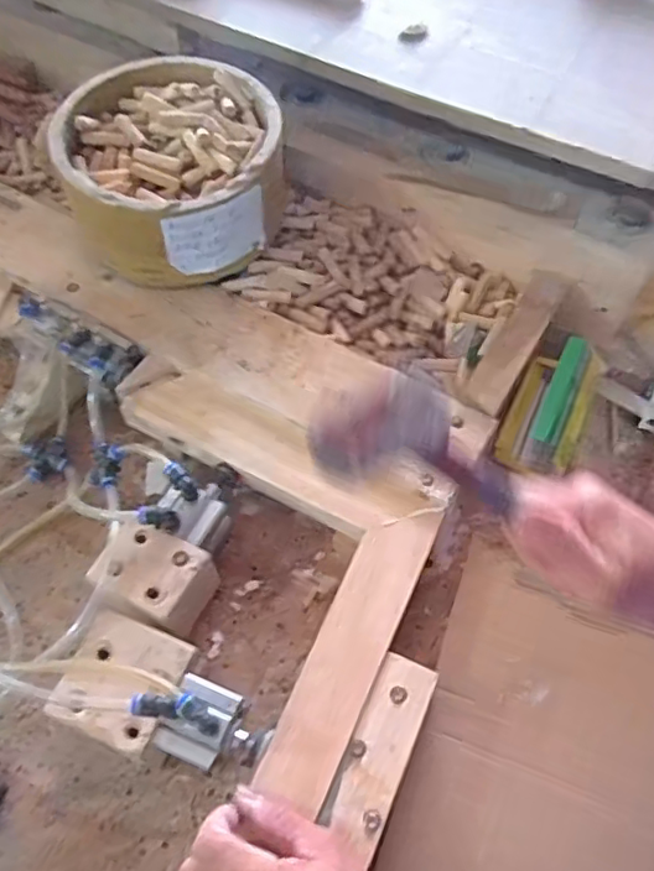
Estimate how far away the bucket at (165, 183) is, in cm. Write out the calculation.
Opposite edges: (49, 163), (283, 163)
Physical size ≈ 24.0 cm
Size in pixels = 283 - 49 = 234 px
Focal length ≈ 700 px
Depth = focal length · physical size / size in pixels = 700 · 24.0 / 234 = 71.8 cm
